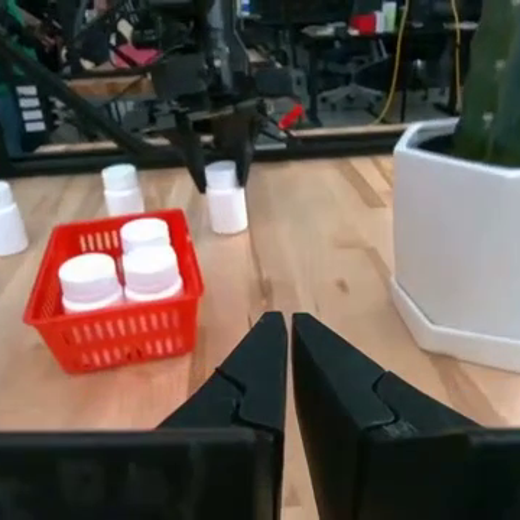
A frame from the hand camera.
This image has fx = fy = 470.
If this photo were cropped to just its right half, would most of the white hexagonal pot at (501, 228) survive the crop?
yes
Suppose the image is mirrored so that its top and bottom trade places. Is the pill bottle at (119, 175) then on the left or right side?
left
